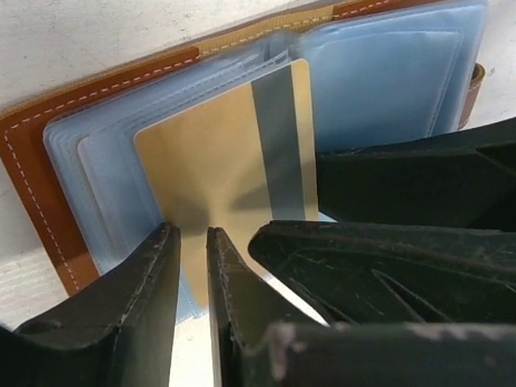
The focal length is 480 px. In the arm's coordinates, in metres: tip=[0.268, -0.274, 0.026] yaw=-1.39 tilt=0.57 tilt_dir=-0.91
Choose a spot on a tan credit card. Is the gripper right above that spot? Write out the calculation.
Tan credit card: at (228, 152)
Going straight down, the gripper lands at: (187, 230)
Error right in the picture: about 0.015 m
Error up in the picture: about 0.025 m
Picture right, in the arm's axes = (cos(yaw), sin(yaw)) = (cos(-1.39), sin(-1.39)) = (0.180, -0.984)
Picture up, in the arm's axes = (-sin(yaw), cos(yaw)) = (0.984, 0.180)
Move = error right * picture right + error up * picture up = 0.015 * (0.180, -0.984) + 0.025 * (0.984, 0.180) = (0.027, -0.010) m
Target = tip + move = (0.268, -0.274) + (0.027, -0.010) = (0.295, -0.284) m
Distance to move = sqrt(0.027^2 + (-0.010)^2) = 0.029 m
Lined up (within 0.02 m)? 0.029 >= 0.02, so no
